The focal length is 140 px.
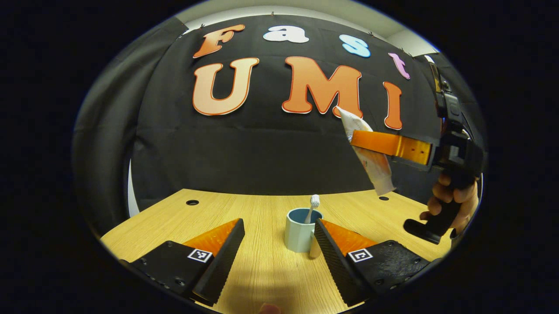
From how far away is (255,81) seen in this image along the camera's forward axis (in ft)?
1.634

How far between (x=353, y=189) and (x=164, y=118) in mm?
1093

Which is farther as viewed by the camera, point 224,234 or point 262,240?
point 262,240

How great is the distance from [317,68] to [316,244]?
0.726 meters

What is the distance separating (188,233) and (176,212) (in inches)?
6.15

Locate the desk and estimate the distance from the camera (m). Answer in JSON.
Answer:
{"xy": [262, 261], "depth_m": 0.229}

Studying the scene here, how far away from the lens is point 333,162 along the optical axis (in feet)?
2.054

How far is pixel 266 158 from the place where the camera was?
23.51 inches

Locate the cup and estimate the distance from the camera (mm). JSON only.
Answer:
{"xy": [300, 230], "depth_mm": 251}

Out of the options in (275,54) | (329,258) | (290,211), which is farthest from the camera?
(275,54)

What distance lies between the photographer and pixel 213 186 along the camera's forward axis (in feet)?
2.031

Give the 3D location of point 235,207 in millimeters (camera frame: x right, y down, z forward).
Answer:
(-171, 209, 496)

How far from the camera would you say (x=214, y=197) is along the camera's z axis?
57.3 cm

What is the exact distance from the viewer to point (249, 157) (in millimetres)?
591

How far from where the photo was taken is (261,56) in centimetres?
45.9

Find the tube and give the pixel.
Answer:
[370, 152]

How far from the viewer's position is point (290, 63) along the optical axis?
476 millimetres

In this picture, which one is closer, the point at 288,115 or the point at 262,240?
the point at 262,240

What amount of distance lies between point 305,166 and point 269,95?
0.388 m

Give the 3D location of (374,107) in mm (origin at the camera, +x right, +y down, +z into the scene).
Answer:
(494, -311, 547)

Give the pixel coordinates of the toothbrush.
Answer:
(312, 208)
